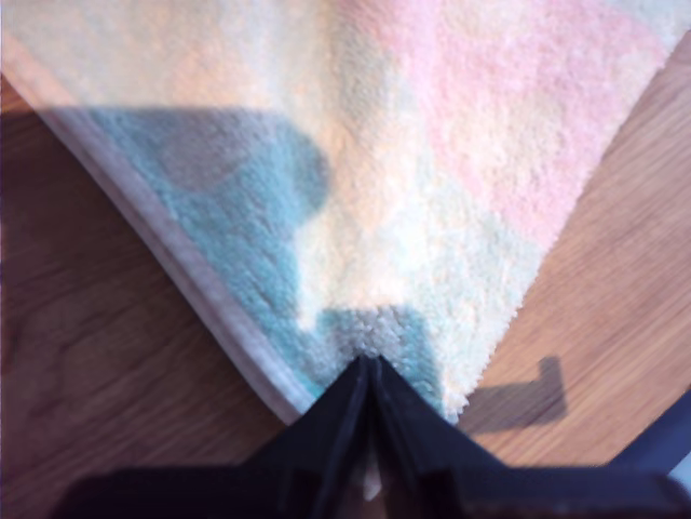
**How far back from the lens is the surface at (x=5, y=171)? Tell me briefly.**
About 4.9 inches.

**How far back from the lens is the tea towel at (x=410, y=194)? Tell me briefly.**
About 5.3 inches.

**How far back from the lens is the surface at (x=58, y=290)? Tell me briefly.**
About 4.9 inches.

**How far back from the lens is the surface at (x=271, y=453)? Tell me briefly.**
About 3.3 inches.

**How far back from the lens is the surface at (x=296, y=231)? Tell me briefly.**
About 4.9 inches.

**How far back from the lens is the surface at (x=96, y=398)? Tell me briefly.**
About 4.8 inches.

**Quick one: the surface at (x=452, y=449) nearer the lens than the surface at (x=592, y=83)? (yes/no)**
Yes

